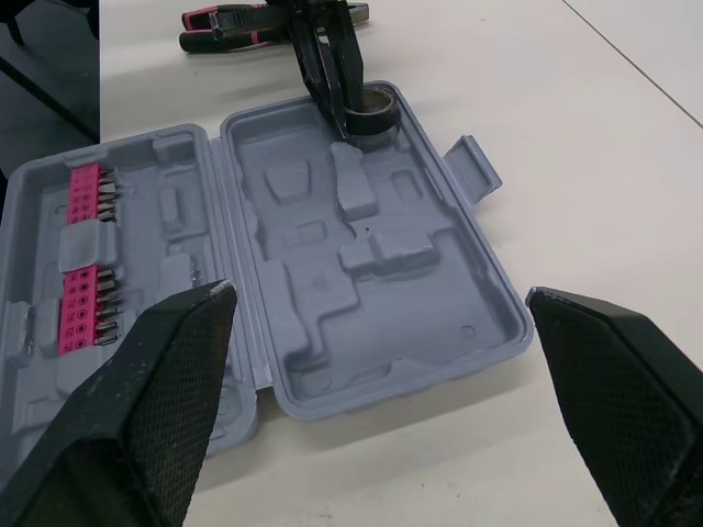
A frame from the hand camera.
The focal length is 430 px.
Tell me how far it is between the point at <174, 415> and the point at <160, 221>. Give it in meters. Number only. 0.208
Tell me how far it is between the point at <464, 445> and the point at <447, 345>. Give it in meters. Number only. 0.045
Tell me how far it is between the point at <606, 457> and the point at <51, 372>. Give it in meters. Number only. 0.225
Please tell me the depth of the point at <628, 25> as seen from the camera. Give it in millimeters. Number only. 350
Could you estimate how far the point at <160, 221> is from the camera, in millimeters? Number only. 249
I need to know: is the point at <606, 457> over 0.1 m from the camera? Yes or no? No.
